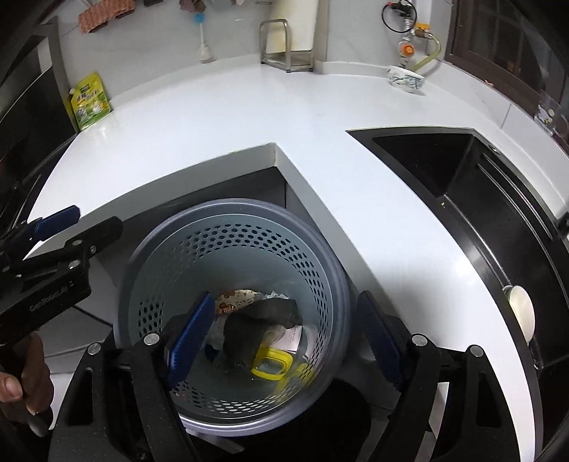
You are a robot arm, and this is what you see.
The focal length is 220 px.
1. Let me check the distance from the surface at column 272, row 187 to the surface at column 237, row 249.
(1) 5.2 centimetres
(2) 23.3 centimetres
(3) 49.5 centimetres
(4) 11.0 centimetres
4
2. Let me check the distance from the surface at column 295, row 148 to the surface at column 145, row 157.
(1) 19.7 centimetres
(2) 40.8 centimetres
1
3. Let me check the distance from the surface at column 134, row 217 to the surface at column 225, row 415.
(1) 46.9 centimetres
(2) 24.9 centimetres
2
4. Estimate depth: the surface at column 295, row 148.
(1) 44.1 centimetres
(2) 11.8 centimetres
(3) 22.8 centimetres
3
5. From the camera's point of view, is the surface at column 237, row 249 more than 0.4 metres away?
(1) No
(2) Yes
1
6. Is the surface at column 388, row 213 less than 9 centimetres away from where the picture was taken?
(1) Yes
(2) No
2
